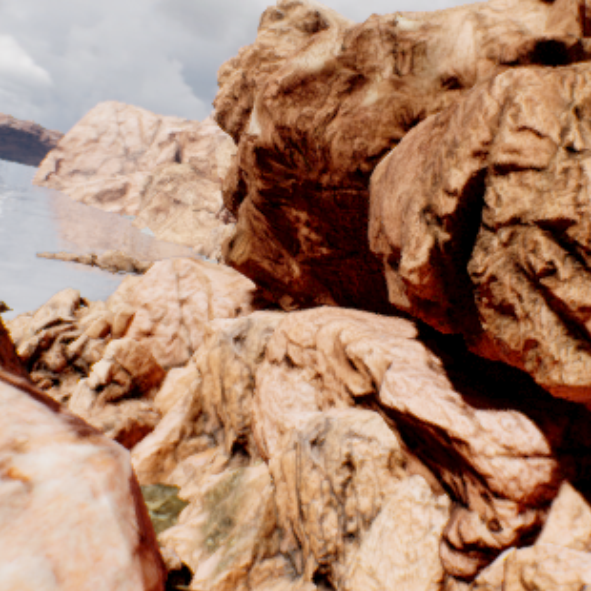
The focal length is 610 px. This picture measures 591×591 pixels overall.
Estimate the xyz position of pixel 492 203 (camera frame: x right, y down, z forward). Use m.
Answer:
(5.29, -2.54, 16.01)

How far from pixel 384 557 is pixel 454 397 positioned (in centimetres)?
631

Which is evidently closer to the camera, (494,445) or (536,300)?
(536,300)

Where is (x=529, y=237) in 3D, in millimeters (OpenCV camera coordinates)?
(5829, -1514, 14998)

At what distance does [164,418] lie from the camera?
3628cm

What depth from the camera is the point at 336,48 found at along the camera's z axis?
86.3ft

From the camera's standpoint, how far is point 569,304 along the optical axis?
14111 mm

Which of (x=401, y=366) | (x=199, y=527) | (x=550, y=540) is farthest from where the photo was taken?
(x=199, y=527)

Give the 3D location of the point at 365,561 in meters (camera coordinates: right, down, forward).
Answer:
(2.45, 9.02, 22.49)

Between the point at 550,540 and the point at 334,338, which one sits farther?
the point at 334,338

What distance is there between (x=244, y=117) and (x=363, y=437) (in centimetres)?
5400

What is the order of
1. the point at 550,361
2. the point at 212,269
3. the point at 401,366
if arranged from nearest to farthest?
the point at 550,361 < the point at 401,366 < the point at 212,269

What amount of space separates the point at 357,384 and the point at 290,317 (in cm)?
832

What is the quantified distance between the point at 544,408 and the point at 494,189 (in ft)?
25.5

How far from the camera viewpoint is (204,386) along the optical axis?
36.1 meters

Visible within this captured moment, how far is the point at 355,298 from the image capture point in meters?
32.1

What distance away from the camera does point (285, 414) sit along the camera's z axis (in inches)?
1068

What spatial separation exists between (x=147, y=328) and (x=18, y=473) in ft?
112

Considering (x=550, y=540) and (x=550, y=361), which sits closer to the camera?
(x=550, y=361)

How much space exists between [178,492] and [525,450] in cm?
1998

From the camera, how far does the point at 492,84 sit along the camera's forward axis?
16223 mm

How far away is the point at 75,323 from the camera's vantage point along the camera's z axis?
143 ft

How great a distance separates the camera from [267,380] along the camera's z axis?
1131 inches
